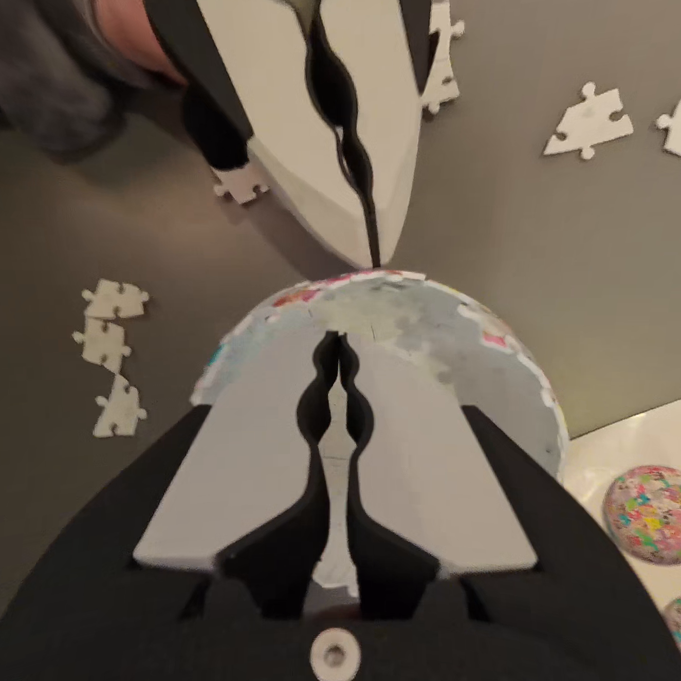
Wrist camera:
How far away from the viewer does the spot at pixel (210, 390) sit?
approx. 13.0 cm

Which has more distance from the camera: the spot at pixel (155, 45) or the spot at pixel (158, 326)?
the spot at pixel (158, 326)

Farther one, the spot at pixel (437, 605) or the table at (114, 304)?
the table at (114, 304)

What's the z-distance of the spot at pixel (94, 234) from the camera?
approx. 26.9 cm

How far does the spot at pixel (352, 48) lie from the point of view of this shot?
approx. 13.8 cm

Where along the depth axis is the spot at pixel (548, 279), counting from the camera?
approx. 21.1 cm

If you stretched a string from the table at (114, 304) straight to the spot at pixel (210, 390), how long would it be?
approx. 16.8 cm

